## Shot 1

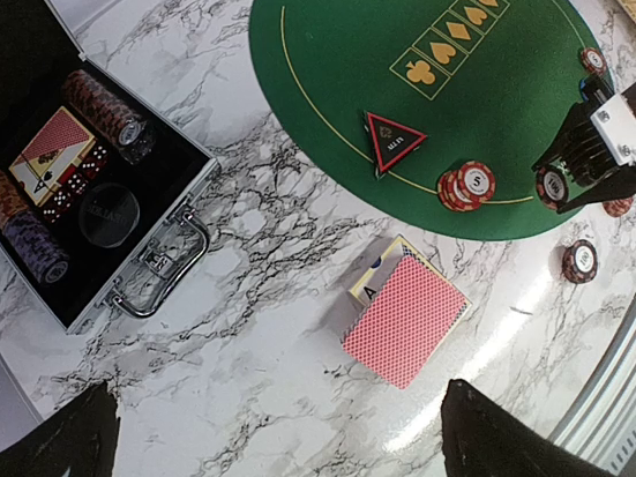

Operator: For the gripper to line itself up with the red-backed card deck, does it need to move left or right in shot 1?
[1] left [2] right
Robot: [2]
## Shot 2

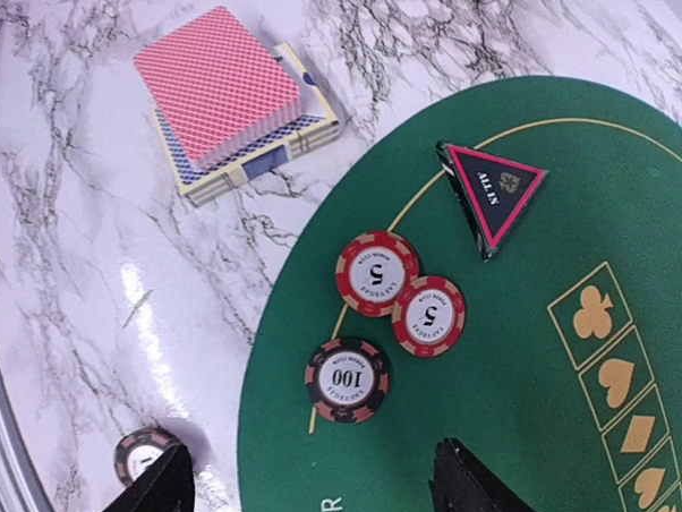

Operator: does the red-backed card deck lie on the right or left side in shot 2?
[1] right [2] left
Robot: [2]
